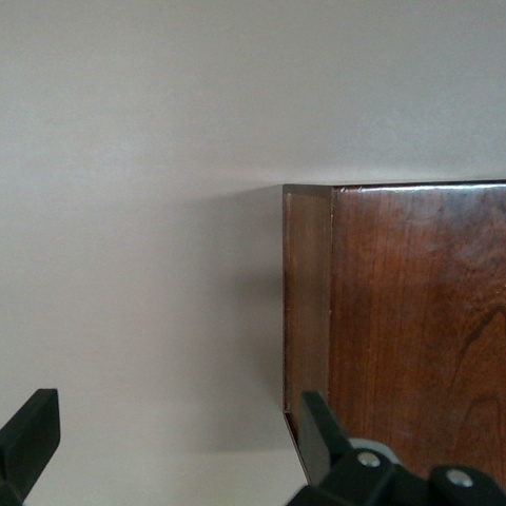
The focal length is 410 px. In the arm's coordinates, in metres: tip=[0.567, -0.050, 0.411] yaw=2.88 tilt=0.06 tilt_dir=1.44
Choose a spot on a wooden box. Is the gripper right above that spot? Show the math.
Wooden box: pixel (410, 279)
Going straight down, the gripper lands at: (195, 258)
Offset right in the picture ≈ 0.199 m
Offset up in the picture ≈ 0.008 m, ignoring height (the point only appears below the landing spot because of the viewpoint)
Picture right, in the arm's axes = (cos(yaw), sin(yaw)) = (cos(2.88), sin(2.88)) = (-0.966, 0.259)
Picture up, in the arm's axes = (-sin(yaw), cos(yaw)) = (-0.259, -0.966)
Move = offset right × picture right + offset up × picture up = 0.199 × (-0.966, 0.259) + 0.008 × (-0.259, -0.966) = (-0.194, 0.044) m
New position = tip + move = (0.567, -0.050) + (-0.194, 0.044) = (0.373, -0.006) m
Length of the move = √((-0.194)² + 0.044²) = 0.199 m
Lined up (within 0.02 m)? 0.199 ≥ 0.02, so no
